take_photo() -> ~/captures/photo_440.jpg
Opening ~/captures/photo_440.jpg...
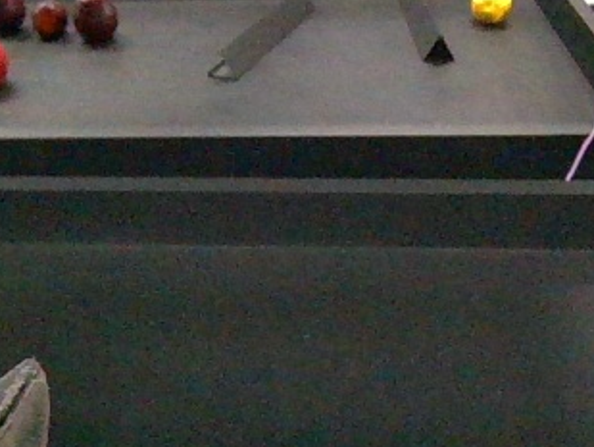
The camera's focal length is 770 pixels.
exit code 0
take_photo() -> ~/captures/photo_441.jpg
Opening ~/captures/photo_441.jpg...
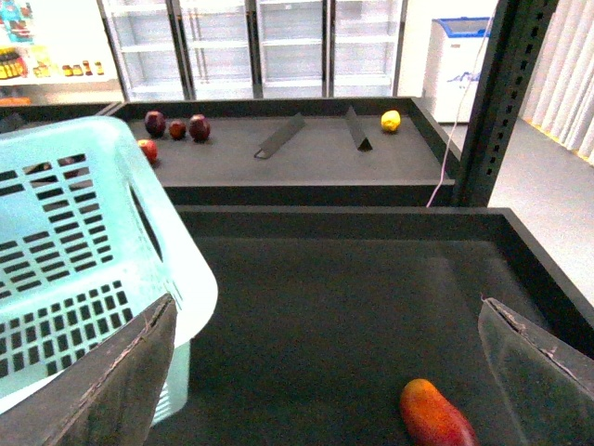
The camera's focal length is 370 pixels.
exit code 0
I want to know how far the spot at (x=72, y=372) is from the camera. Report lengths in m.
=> Estimated at 0.068 m.
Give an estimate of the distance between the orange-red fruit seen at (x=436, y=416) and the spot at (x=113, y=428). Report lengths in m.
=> Estimated: 0.452 m.
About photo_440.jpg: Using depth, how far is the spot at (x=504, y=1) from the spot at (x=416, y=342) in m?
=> About 0.838 m, straight-line.
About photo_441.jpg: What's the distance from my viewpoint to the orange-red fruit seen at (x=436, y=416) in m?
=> The orange-red fruit seen at (x=436, y=416) sits about 0.432 m away.
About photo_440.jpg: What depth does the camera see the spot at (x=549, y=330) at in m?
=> The camera is 0.701 m from the spot at (x=549, y=330).
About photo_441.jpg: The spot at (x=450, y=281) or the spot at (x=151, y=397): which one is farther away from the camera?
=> Farther: the spot at (x=450, y=281)
